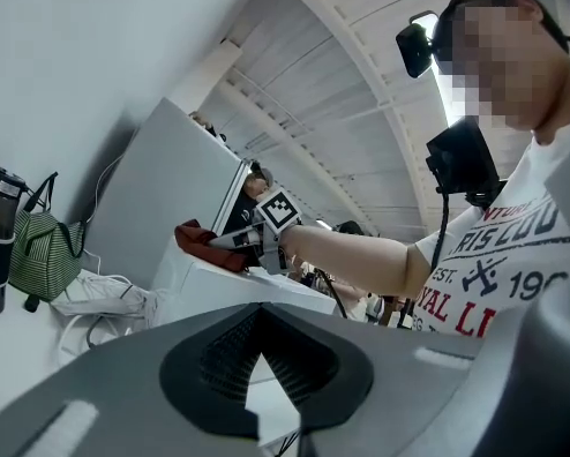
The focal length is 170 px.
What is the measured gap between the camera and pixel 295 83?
166.0cm

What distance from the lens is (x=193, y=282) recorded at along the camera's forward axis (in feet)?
0.783

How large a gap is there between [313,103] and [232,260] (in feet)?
7.521

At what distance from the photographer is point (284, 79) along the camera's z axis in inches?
64.20

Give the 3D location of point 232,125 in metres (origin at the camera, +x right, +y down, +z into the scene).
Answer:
(-0.865, -1.805, 2.649)

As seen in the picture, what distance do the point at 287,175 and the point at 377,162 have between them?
1.930 meters

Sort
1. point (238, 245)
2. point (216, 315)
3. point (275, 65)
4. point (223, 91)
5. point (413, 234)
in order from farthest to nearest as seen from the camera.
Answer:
point (413, 234)
point (223, 91)
point (275, 65)
point (238, 245)
point (216, 315)

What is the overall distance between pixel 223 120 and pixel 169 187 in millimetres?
2647

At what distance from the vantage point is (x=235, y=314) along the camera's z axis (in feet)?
0.299

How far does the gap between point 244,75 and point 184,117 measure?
5.725 feet

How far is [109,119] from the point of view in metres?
0.371

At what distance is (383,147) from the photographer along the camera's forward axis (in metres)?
2.189

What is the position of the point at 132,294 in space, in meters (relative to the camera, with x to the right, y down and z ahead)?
(-0.483, 0.224, 0.415)

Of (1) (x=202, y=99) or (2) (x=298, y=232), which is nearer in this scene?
(2) (x=298, y=232)

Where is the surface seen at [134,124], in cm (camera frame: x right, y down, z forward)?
(-77.2, -55.8, 62.1)

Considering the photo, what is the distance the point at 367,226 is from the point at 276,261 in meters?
4.716

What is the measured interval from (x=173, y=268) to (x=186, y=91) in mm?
1479

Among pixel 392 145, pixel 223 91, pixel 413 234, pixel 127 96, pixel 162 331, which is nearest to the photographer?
pixel 162 331

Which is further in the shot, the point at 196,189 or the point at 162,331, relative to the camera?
the point at 196,189

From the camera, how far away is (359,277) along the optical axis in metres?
0.316

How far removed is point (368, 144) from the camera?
2257 millimetres

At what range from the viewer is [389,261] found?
29.9 centimetres

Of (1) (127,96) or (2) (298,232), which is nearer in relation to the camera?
(2) (298,232)
